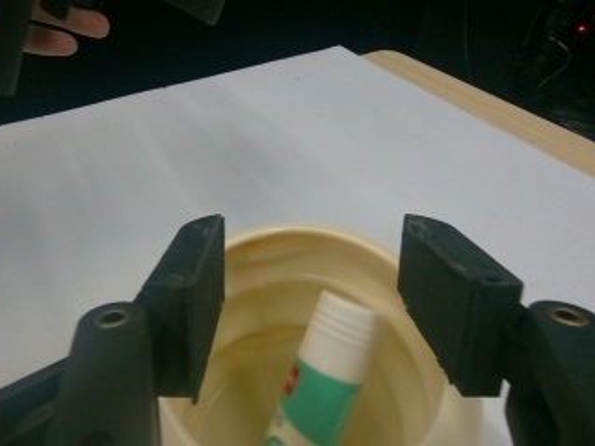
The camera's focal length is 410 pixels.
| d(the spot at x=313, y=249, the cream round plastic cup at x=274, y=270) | 1.7 cm |
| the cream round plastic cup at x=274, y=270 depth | 15.6 cm |
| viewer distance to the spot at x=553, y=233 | 29.0 cm |
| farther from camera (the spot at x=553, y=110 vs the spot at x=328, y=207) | the spot at x=553, y=110 |
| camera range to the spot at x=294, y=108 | 40.7 cm |
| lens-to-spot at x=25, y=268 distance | 24.7 cm |
